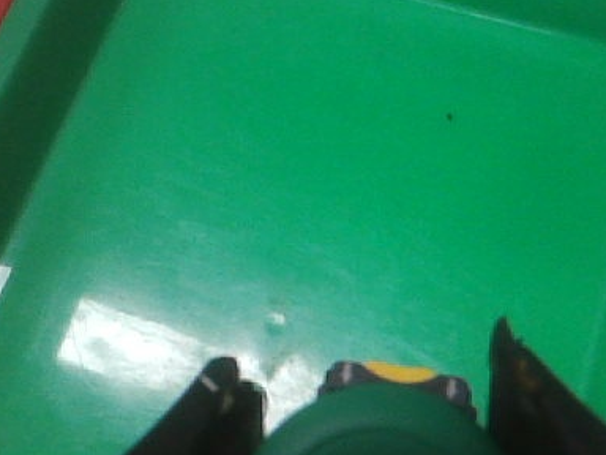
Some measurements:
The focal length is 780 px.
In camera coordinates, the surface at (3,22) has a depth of 11.8 inches.
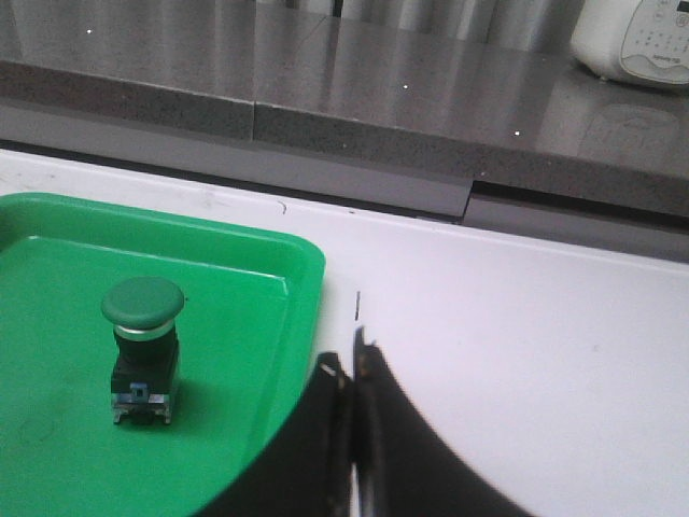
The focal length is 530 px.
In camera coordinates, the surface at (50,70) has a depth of 19.6 inches.
